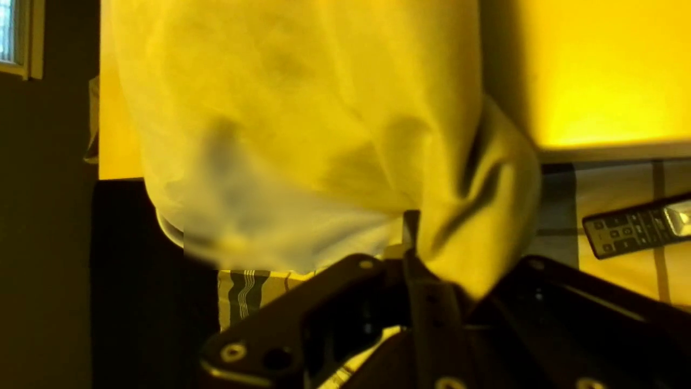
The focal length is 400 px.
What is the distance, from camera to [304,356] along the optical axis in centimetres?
9.1

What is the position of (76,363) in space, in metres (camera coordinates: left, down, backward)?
(1.427, 0.877, -2.081)

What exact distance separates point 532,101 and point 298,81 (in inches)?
2.90

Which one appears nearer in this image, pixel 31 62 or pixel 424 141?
pixel 424 141

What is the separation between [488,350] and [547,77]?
2.93 inches

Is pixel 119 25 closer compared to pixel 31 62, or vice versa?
pixel 119 25

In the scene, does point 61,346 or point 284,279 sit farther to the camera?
point 61,346

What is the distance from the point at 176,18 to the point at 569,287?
0.154 m

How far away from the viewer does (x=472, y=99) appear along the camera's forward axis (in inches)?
4.04

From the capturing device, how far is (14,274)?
1.949 m

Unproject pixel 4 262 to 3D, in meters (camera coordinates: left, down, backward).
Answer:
(1.673, 0.321, -1.928)

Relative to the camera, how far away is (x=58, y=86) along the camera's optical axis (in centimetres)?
215.5

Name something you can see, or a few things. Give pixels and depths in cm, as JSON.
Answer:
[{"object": "tabletop", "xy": [609, 80], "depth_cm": 9.9}, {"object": "cloth", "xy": [302, 97], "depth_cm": 13.7}]

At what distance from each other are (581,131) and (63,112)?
2.649m

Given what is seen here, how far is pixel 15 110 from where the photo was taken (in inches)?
79.44

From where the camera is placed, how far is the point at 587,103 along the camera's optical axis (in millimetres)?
103

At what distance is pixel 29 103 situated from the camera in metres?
2.062

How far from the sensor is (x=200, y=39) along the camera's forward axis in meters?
0.143
